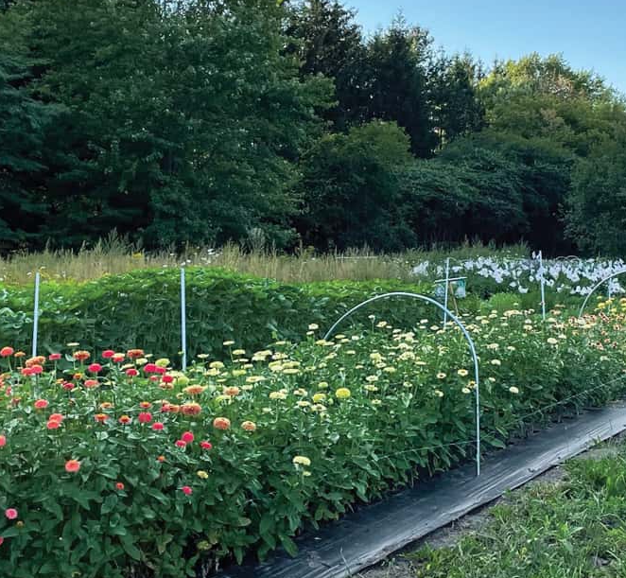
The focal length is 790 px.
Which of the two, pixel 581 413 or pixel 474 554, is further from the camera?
pixel 581 413

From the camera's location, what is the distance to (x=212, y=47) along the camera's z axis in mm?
15808

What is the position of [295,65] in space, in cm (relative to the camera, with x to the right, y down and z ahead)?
(-37, -500, 1753)

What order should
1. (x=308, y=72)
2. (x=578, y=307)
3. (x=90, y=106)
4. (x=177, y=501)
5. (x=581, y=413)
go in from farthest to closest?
(x=308, y=72), (x=90, y=106), (x=578, y=307), (x=581, y=413), (x=177, y=501)

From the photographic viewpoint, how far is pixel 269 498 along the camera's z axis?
128 inches

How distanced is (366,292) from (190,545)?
441 cm

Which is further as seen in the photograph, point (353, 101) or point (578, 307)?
point (353, 101)

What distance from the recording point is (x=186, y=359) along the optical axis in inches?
238

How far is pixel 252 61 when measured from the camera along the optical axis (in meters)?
15.9

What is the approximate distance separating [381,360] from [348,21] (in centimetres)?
2208

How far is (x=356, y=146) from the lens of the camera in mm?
18463

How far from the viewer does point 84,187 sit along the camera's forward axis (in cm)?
1610

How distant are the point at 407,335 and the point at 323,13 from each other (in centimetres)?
2108

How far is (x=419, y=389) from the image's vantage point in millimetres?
4457

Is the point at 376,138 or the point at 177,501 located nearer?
the point at 177,501

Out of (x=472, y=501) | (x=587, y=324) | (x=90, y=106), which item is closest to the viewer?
(x=472, y=501)

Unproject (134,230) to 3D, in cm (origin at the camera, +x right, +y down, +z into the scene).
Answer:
(-337, -117, 1583)

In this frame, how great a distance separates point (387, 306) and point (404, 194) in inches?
476

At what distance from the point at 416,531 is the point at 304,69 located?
22023 millimetres

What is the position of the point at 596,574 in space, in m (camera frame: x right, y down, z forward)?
(1.05, 1.05, 2.88)

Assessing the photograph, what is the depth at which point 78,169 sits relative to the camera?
49.6 feet

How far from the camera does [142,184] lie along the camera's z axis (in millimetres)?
15628

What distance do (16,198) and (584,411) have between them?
11647mm
